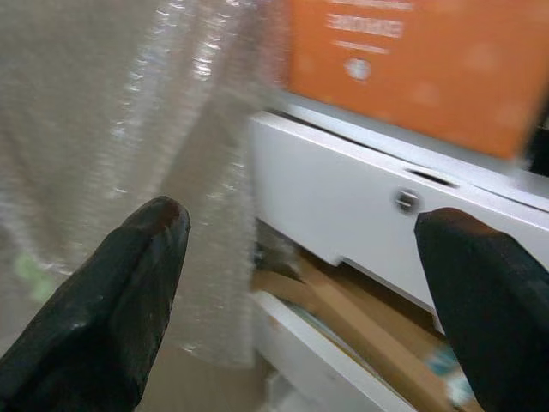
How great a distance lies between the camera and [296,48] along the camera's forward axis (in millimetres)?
325

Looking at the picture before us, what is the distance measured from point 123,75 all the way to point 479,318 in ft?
0.925

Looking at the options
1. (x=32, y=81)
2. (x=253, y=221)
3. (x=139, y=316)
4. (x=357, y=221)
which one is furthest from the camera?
(x=253, y=221)

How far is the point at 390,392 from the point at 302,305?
0.151 metres

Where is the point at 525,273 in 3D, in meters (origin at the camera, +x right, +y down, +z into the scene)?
(0.046, 0.013, 0.064)

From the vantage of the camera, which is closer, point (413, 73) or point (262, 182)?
point (413, 73)

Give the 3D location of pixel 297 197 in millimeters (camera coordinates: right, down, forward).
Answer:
(25, -7, 377)

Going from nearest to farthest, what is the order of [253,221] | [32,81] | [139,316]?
[139,316] → [32,81] → [253,221]

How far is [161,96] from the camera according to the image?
0.948 ft

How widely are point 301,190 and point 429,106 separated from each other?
14.9 centimetres

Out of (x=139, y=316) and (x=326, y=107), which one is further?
(x=326, y=107)

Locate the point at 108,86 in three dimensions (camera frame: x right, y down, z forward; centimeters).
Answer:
(-12.7, -9.0, 26.6)

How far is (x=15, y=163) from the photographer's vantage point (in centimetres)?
25.2

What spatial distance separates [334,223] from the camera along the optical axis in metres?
0.359

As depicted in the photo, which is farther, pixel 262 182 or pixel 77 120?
pixel 262 182

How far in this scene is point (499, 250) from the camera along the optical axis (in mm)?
70

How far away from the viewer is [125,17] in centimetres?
25.6

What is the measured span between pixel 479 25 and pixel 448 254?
0.673ft

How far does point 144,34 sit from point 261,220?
23.8cm

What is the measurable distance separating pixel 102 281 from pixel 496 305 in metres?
0.073

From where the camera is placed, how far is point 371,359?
43.8cm

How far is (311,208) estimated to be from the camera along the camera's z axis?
1.214 ft

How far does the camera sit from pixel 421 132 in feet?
0.921
